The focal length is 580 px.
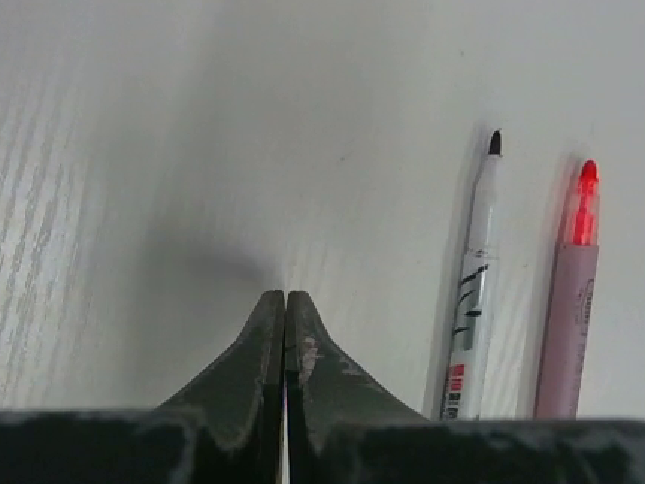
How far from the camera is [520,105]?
0.177 m

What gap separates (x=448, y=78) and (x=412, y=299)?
0.065 m

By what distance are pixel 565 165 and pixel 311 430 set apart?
0.148 metres

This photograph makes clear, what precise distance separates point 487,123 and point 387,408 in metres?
0.119

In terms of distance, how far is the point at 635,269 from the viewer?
7.84 inches

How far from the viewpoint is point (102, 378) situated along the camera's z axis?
0.489 ft

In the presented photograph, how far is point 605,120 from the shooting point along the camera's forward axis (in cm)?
18.8

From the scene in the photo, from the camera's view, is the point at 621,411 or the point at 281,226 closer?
the point at 281,226

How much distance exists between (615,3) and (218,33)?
0.126 meters

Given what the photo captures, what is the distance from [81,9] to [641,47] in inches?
6.65

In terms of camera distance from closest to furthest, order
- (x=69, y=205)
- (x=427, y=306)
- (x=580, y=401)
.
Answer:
1. (x=69, y=205)
2. (x=427, y=306)
3. (x=580, y=401)

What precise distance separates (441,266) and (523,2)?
8.2cm

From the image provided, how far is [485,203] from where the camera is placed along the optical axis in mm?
176

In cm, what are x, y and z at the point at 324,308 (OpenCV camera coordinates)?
(0.0, 1.9, 16.6)

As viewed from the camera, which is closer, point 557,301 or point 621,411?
point 557,301

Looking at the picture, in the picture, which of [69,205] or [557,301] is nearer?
[69,205]

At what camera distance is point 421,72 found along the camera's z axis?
0.544ft

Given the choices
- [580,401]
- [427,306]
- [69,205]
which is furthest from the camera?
[580,401]

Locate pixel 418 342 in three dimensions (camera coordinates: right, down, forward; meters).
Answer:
(0.029, 0.030, 0.177)

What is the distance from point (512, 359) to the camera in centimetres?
18.8

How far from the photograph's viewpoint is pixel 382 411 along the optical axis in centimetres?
7.7

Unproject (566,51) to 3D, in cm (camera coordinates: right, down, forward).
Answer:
(7.5, -5.9, 18.0)

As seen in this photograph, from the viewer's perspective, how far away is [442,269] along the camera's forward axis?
17.6cm
